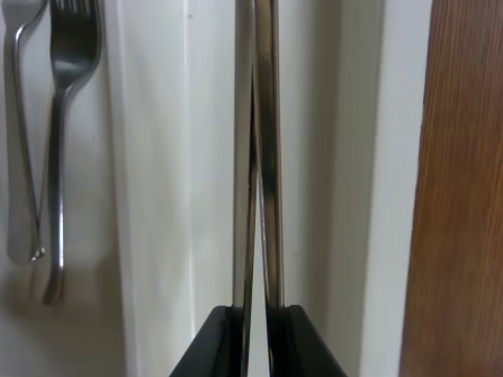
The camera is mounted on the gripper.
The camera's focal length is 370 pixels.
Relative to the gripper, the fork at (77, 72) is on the left.
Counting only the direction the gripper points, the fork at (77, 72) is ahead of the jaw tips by 12cm.
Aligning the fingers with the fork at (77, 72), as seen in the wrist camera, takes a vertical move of 5cm up.
